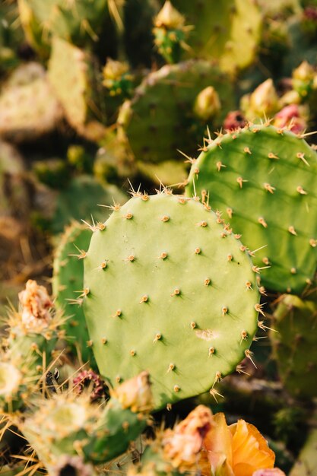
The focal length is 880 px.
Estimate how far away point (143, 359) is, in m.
0.834
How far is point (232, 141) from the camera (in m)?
0.895
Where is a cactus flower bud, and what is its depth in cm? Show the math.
Position in the image: (187, 438)
Edge pixels: (171, 463), (207, 407)
Span in pixels = sqrt((207 - 171)^2 + (463 - 407)^2) = 67 px
Real span ≈ 5.0 cm
Depth = focal length * real span / span in pixels = 880 * 5.0 / 67 = 65.7 cm
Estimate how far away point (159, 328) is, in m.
0.823
